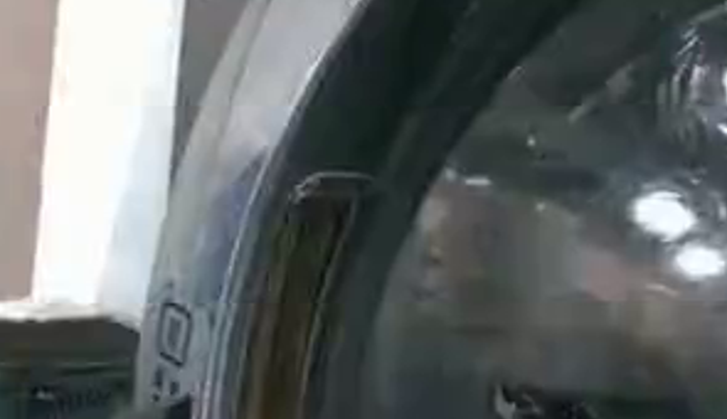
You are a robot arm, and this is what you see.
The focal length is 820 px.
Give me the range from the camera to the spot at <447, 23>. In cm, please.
29.6 centimeters
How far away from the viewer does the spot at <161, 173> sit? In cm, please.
180.3 centimeters
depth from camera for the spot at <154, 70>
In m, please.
1.844 meters
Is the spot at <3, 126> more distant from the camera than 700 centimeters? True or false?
false
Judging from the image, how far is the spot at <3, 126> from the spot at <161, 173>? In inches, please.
65.3 inches
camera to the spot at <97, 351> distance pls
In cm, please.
158.4 centimeters
